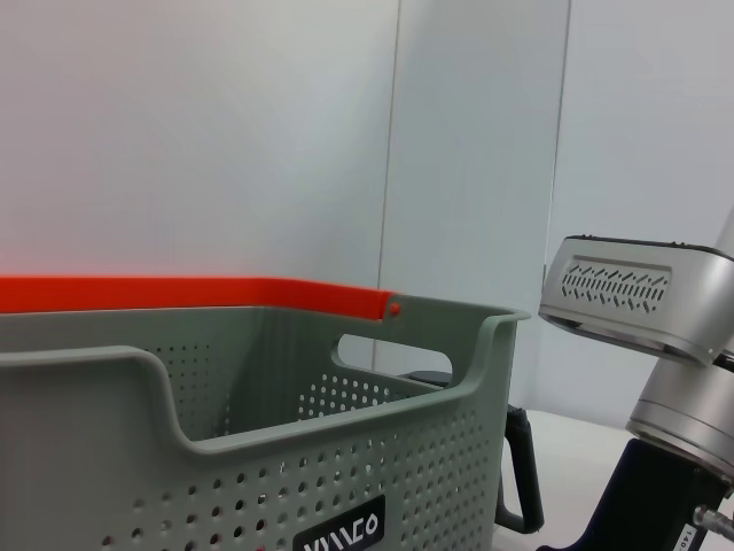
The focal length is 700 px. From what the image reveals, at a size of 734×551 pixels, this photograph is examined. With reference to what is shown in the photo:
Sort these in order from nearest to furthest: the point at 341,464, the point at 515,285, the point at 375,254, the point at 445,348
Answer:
the point at 341,464, the point at 445,348, the point at 375,254, the point at 515,285

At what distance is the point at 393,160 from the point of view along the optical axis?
0.721 m

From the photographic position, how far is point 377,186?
0.706 metres

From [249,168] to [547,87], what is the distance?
541 millimetres

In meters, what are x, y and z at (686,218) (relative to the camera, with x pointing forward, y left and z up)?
(0.878, -0.406, 0.077)

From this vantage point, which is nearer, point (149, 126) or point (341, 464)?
point (341, 464)

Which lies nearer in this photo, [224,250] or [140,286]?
[140,286]

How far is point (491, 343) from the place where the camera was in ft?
1.235

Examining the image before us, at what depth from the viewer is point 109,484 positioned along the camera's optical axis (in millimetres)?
225

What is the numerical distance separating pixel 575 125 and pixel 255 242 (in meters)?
0.568

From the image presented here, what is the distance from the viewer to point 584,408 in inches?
37.87

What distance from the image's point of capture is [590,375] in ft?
3.133

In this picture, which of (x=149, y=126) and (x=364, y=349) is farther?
(x=364, y=349)

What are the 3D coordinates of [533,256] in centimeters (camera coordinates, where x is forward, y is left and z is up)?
(97.4, -24.2, 3.3)

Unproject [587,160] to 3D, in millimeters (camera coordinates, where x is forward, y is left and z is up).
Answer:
(955, -309, 164)

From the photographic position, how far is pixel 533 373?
1002 mm

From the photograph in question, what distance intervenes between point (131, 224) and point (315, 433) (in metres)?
0.285

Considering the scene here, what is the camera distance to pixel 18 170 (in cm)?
44.0

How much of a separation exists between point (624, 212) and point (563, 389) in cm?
25.6

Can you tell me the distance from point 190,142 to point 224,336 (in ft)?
0.500

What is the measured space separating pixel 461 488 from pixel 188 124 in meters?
0.331

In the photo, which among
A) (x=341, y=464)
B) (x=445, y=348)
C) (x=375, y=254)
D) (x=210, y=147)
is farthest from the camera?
(x=375, y=254)

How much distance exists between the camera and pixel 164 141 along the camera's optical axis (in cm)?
51.6
